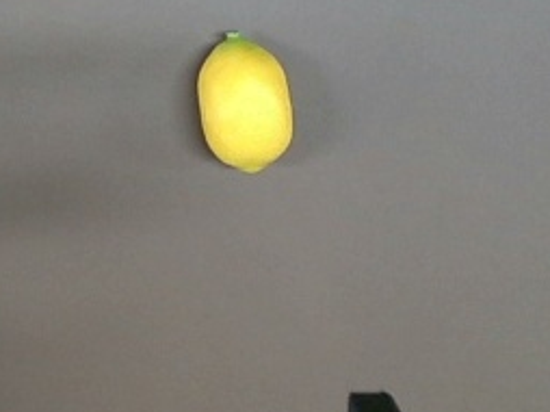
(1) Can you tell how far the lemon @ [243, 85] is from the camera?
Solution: From the viewpoint of this photo, the lemon @ [243, 85] is 53.7 centimetres away.
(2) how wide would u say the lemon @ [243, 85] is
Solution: The span of the lemon @ [243, 85] from edge to edge is 5.9 centimetres.
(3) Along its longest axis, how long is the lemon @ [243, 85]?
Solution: In the real world, the longest dimension of the lemon @ [243, 85] is about 9.3 centimetres.
